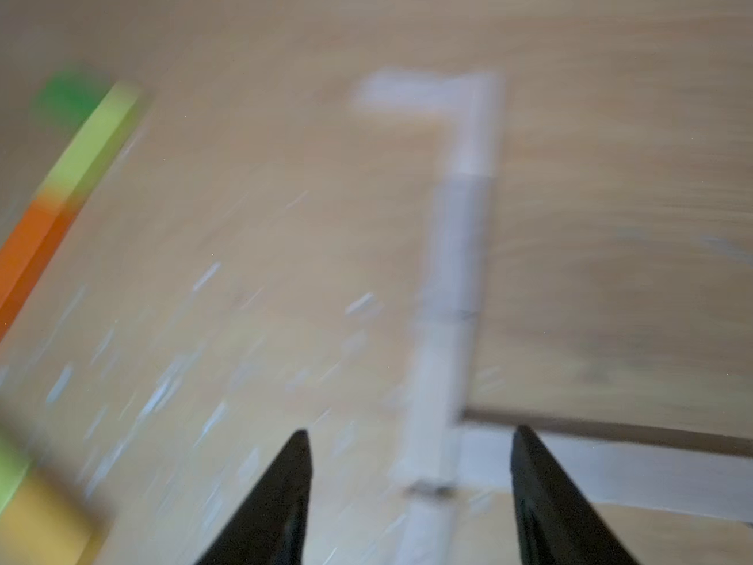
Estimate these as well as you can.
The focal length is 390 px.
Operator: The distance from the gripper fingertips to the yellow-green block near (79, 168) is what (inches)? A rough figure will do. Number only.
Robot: 14
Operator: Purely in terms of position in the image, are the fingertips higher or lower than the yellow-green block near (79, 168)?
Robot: lower
